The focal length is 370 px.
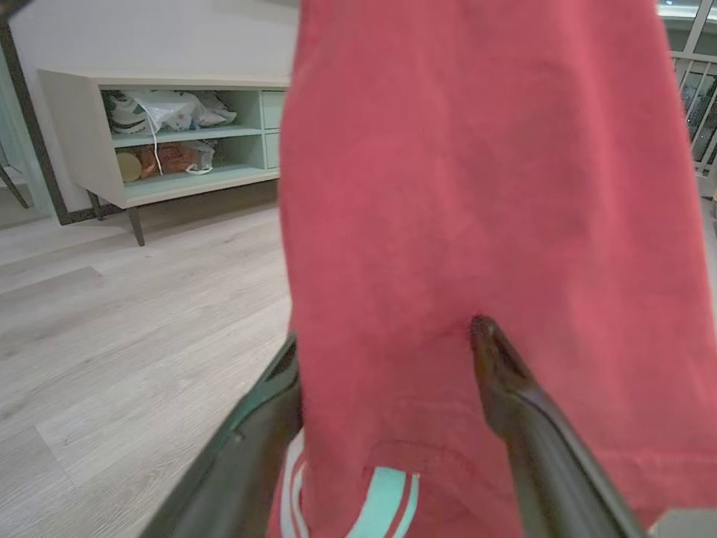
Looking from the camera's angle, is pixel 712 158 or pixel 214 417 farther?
pixel 712 158

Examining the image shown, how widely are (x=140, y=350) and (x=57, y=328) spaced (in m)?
0.243

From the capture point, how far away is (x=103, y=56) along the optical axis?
140.8 cm

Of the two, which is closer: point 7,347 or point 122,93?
point 7,347

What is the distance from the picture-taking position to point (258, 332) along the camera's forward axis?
3.169 ft

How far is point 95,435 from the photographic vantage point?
697 millimetres

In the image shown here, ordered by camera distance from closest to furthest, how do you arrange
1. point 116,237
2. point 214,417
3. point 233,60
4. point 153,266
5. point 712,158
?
point 214,417, point 153,266, point 116,237, point 233,60, point 712,158

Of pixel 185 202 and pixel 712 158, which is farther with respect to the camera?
pixel 712 158

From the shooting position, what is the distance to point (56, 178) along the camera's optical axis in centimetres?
143.8

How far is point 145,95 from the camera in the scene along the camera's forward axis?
1325 millimetres

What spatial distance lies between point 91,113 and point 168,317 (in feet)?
2.338

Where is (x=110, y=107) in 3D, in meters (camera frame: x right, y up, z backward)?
(-0.825, 0.539, -1.314)

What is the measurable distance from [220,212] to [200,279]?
58.3cm

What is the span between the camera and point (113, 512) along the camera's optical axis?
0.577 m

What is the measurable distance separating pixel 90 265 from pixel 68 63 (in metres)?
0.725

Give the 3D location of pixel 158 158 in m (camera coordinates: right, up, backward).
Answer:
(-0.747, 0.417, -1.477)

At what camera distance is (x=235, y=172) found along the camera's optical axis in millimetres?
1605

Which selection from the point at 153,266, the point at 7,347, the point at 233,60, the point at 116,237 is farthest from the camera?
the point at 233,60

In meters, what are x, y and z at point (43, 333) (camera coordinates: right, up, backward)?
(-0.742, -0.153, -0.939)

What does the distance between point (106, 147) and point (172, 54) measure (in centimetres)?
57.9

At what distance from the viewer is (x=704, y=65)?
273.8cm

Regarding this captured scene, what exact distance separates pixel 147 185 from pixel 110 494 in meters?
1.101

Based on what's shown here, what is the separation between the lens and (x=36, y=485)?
61.1 cm
